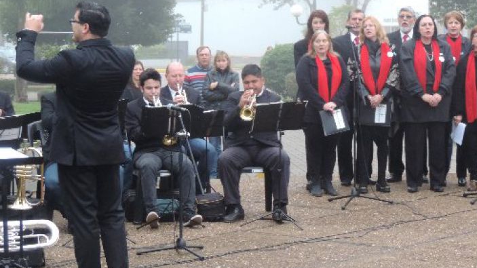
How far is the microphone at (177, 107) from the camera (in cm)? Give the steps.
Opposite edges: (164, 106), (187, 108)
True size across the line of sight ~ 20.9 cm
Size in the image = sqrt((187 - 164)**2 + (108 - 106)**2) = 23 px
Focal length ~ 1080 px
Distance from the camera = focal length * true size / size in the image = 1080 * 20.9 / 23 = 981.4 cm
